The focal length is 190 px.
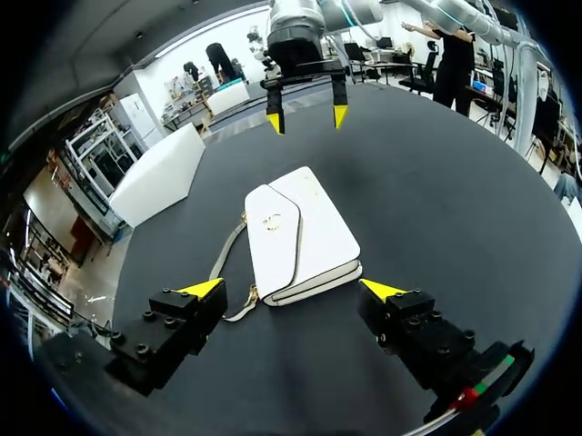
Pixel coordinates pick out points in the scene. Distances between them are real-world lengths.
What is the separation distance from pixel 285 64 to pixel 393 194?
0.943 ft

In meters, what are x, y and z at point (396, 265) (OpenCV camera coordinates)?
(0.150, 0.069, 0.236)

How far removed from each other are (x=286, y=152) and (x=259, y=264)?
1.217ft

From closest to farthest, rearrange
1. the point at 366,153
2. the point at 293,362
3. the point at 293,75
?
the point at 293,362, the point at 293,75, the point at 366,153

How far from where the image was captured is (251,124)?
801 mm

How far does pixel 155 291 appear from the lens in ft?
1.08

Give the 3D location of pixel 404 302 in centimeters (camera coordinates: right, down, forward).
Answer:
(4.9, 3.7, 6.6)

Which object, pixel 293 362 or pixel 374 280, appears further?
pixel 374 280

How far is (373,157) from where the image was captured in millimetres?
400

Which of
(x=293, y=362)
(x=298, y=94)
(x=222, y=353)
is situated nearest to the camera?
(x=293, y=362)

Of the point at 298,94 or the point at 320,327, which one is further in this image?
the point at 298,94

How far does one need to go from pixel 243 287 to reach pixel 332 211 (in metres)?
0.18

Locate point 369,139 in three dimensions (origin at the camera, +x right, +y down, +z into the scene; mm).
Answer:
(211, -206, 454)

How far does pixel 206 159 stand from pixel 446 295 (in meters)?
0.82

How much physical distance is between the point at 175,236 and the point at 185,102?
5.73m

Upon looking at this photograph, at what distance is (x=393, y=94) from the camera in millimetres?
665

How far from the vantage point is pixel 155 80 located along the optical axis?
3367 mm

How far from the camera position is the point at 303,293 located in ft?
0.74

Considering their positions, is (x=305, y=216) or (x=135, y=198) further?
(x=135, y=198)

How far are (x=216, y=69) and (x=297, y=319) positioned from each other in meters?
5.27

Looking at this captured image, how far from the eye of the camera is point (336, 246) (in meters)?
0.22

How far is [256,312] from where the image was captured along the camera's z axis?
253 mm

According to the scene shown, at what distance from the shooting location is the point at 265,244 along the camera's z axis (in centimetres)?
26.1
